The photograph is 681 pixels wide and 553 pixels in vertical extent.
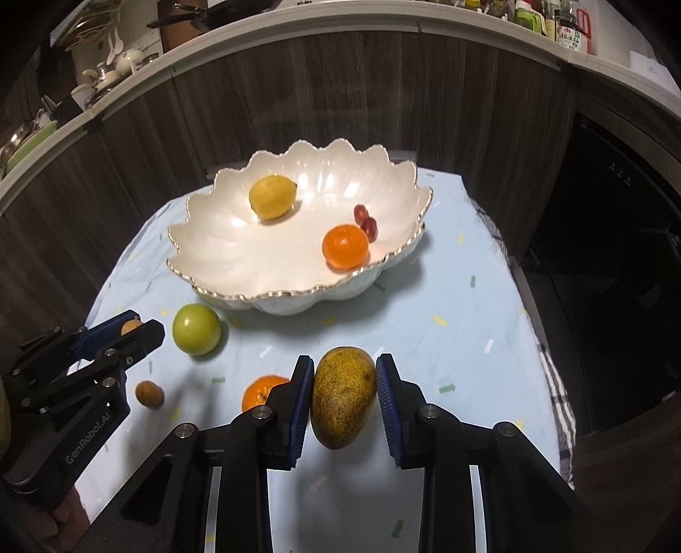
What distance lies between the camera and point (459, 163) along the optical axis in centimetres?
56.2

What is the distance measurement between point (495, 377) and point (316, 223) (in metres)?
0.255

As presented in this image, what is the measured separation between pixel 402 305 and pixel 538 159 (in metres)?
0.641

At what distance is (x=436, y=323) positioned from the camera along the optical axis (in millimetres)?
219

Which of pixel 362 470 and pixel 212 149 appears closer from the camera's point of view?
pixel 362 470

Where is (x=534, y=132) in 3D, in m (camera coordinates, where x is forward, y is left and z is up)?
(0.435, -0.475, 0.401)

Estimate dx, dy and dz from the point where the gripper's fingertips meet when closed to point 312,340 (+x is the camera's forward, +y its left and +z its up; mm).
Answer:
(95, 29, -4)

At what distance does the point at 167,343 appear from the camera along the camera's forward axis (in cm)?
22.7

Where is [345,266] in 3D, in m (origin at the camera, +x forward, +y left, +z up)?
(0.245, -0.001, 0.025)

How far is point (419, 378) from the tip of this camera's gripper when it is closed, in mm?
89

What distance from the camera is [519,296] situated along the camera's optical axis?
0.713 feet

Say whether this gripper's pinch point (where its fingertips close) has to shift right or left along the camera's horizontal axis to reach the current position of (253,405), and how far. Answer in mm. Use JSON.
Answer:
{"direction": "left", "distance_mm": 62}

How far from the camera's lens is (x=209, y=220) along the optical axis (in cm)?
29.5

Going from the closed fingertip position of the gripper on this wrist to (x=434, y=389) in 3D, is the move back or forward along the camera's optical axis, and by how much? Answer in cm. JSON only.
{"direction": "forward", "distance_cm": 5.5}

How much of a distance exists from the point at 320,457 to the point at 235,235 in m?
0.272

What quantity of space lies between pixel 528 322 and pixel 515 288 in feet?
0.125

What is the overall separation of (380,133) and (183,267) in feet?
1.731

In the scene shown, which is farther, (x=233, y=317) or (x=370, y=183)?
(x=370, y=183)

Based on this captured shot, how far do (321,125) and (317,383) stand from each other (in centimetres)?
60.2

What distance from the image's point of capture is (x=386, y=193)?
29.8 cm

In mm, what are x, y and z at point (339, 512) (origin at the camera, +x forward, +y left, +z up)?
(134, 4, -151)

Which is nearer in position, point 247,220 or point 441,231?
point 441,231

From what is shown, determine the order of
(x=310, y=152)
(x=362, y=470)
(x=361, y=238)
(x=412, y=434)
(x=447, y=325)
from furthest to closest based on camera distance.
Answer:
1. (x=310, y=152)
2. (x=361, y=238)
3. (x=447, y=325)
4. (x=362, y=470)
5. (x=412, y=434)

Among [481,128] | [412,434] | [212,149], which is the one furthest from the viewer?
[212,149]

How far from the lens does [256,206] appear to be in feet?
0.966

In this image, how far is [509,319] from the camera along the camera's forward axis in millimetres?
207

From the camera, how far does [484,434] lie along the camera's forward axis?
6.5 centimetres
